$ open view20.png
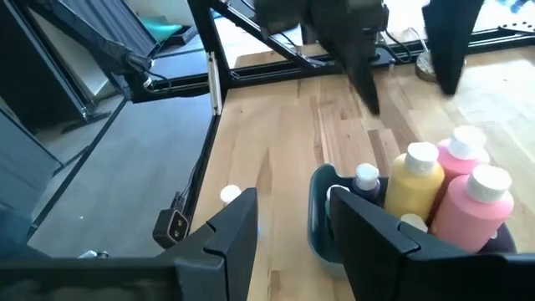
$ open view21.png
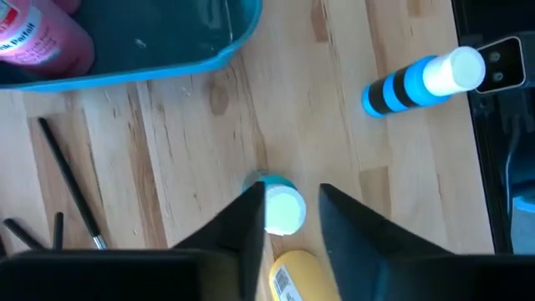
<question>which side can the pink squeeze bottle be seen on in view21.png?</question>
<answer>left</answer>
